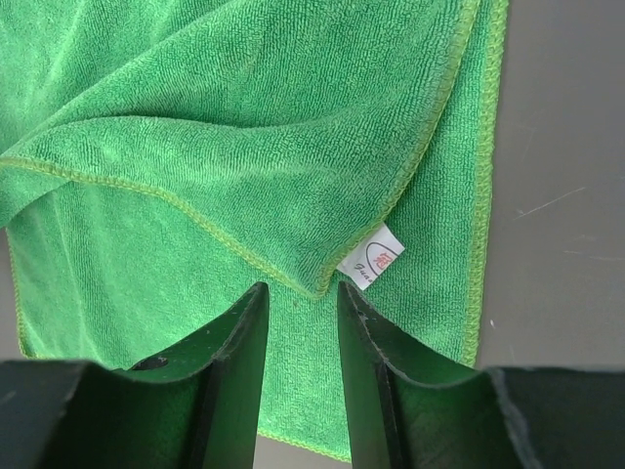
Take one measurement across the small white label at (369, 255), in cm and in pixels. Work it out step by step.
Real size ~ 1.4 cm
Edges: (358, 244), (384, 270)
Size in pixels = sqrt((384 - 358)**2 + (270 - 244)**2) = 37 px
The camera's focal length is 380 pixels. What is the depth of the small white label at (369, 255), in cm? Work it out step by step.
Depth = focal length * real size / size in pixels = 380 * 1.4 / 37 = 14.4 cm
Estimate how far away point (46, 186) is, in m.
0.209
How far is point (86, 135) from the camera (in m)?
0.166
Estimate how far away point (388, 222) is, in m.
0.151
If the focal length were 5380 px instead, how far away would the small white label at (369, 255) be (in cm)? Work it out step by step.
Depth = focal length * real size / size in pixels = 5380 * 1.4 / 37 = 203.6 cm
